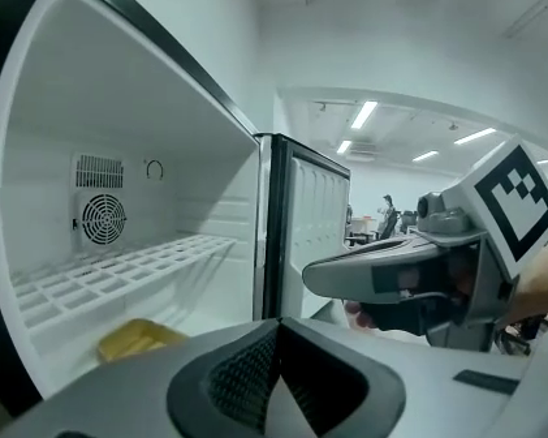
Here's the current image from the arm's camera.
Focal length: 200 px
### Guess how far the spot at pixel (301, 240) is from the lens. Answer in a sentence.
I'd estimate 19.2 inches.

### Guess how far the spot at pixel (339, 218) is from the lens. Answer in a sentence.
I'd estimate 26.1 inches.

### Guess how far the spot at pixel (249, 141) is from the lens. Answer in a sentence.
I'd estimate 14.0 inches.

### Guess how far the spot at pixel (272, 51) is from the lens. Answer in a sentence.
I'd estimate 62.4 inches.

